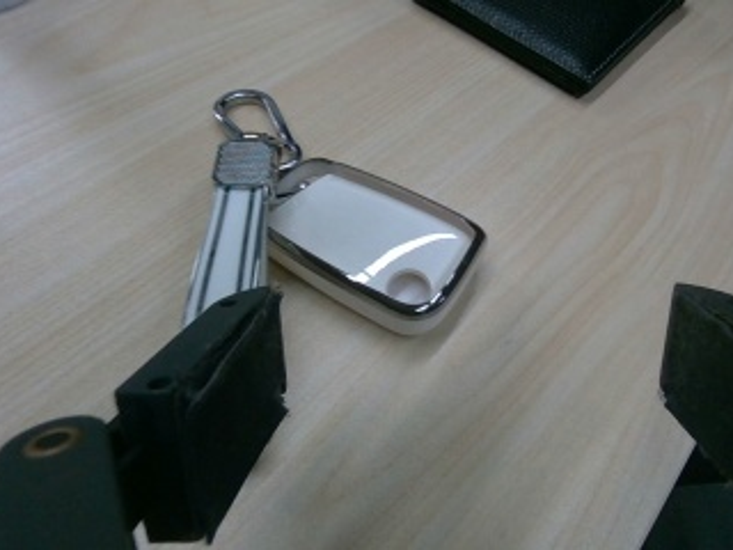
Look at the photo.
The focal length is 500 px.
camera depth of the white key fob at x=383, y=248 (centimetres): 14.5
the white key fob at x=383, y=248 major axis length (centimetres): 5.9
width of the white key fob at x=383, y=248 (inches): 1.6
